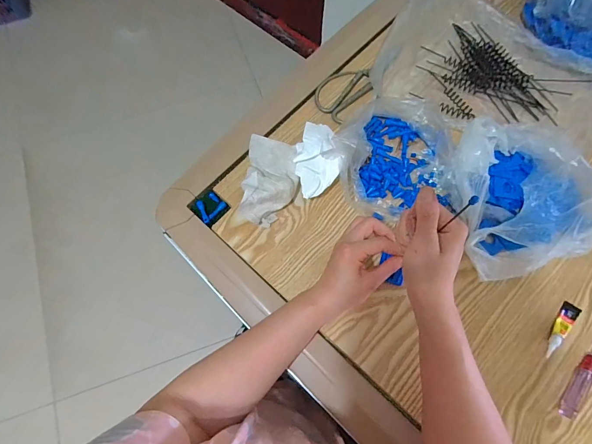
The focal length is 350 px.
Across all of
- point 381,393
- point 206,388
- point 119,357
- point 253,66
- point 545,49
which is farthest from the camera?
point 253,66

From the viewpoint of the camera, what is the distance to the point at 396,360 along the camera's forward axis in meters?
0.425

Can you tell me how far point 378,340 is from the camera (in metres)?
0.435

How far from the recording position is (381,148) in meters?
0.520

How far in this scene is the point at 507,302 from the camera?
1.483 ft

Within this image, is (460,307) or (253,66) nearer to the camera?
(460,307)

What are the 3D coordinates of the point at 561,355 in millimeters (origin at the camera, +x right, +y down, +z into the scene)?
(325, 164, 426)

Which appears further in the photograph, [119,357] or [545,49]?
[119,357]

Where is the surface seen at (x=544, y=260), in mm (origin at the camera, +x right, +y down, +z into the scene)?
(310, 48, 436)

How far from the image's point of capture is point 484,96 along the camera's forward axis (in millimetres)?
558

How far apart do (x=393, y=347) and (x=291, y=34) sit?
6.108 feet

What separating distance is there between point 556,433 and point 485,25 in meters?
0.610

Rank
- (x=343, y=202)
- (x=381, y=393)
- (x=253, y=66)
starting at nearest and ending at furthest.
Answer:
(x=381, y=393), (x=343, y=202), (x=253, y=66)

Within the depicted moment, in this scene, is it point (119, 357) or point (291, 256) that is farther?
point (119, 357)

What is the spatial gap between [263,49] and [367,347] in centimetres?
164.1

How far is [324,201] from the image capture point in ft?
1.635

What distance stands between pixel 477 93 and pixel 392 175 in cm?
20.9

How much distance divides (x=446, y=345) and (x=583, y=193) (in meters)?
0.295

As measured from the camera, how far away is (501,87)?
0.560 metres

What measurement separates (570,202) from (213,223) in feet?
1.552

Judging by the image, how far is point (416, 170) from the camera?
50.9cm

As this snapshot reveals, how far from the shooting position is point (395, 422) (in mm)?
406

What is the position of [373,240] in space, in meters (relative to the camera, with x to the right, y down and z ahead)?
(0.089, 0.022, 0.401)
